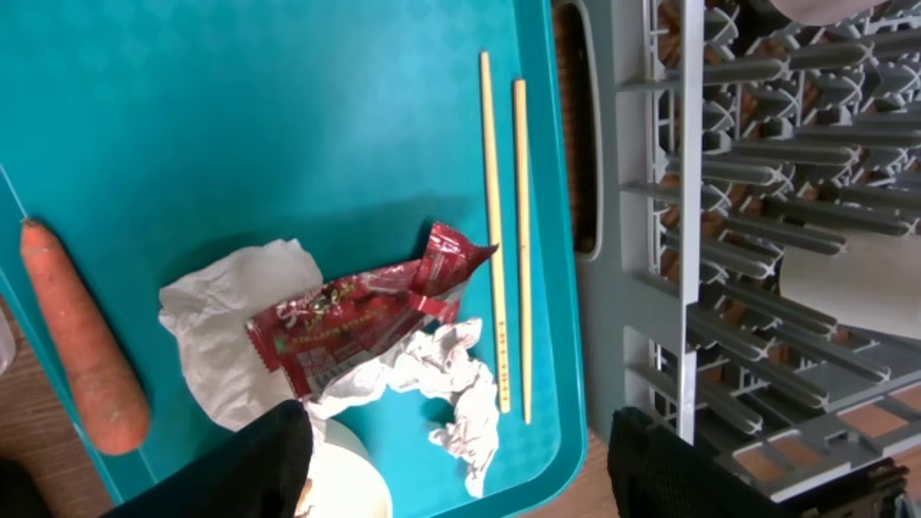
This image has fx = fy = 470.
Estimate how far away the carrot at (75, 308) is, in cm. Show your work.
Actual size ≈ 12.3 cm
Endpoints: (45, 228), (128, 450)
Size in pixels = √((128 − 45)² + (450 − 228)²) = 237 px
Distance = focal length × actual size / size in pixels = 470 × 12.3 / 237 = 24.4 cm
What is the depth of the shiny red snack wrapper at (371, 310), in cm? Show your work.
Actual size ≈ 13.2 cm
Endpoints: (266, 363), (493, 249)
Size in pixels = √((493 − 266)² + (363 − 249)²) = 254 px
Distance = focal length × actual size / size in pixels = 470 × 13.2 / 254 = 24.4 cm
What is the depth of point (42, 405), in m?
0.258
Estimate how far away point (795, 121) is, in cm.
32.2
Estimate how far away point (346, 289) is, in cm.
26.4
